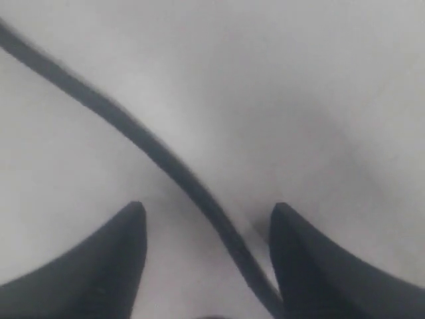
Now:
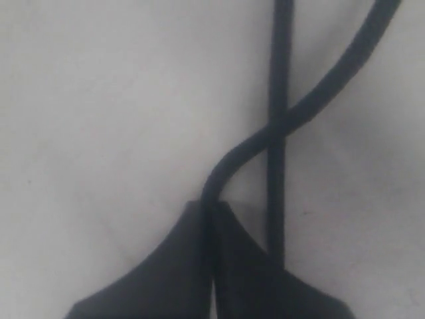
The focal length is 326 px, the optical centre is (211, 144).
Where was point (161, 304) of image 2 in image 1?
on the gripper
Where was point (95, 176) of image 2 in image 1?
out of view
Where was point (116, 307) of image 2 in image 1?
on the gripper
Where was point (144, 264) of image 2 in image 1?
on the gripper
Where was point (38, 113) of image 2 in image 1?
out of view
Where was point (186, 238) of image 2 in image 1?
on the gripper
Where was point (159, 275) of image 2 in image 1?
on the gripper
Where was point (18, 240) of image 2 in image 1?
out of view
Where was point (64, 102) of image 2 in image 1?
out of view
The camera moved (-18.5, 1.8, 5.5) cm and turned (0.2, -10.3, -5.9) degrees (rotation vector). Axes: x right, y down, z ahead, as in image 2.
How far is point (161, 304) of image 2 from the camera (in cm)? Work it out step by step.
In image 1: it moves with the camera, so can't triangulate
Depth by eye ≈ 5.5 cm
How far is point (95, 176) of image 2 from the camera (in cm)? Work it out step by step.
In image 1: out of view, so can't triangulate
Depth by eye ≈ 14.4 cm
